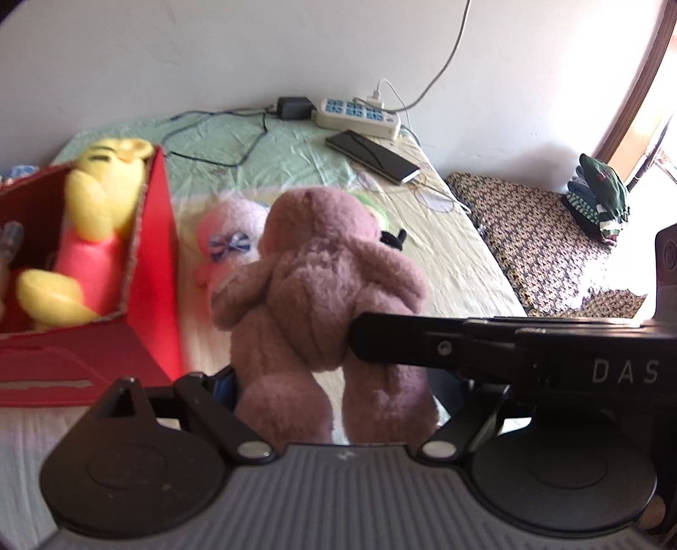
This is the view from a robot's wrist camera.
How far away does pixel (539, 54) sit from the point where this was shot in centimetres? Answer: 56.7
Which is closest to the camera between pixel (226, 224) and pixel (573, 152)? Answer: pixel (226, 224)
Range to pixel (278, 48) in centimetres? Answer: 48.5
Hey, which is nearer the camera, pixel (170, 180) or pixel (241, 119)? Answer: pixel (170, 180)
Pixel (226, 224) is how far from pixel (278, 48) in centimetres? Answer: 46.2
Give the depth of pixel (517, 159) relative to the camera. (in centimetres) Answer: 86.1
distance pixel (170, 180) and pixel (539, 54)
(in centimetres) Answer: 92.3
